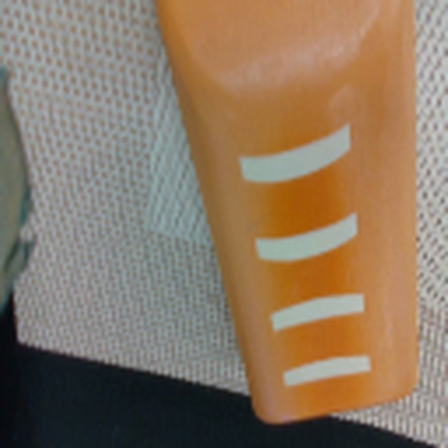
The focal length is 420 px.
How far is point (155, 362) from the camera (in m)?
0.142
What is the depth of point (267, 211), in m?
0.090
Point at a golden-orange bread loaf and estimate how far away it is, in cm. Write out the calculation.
Location: (299, 211)
Edge pixels: (206, 211), (413, 209)
Size in the image = √((413 - 206)² + (211 - 209)²) = 207 px
Real size ≈ 4.4 cm
Depth = focal length × real size / size in the image = 420 × 4.4 / 207 = 8.9 cm
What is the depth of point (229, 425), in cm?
15.0
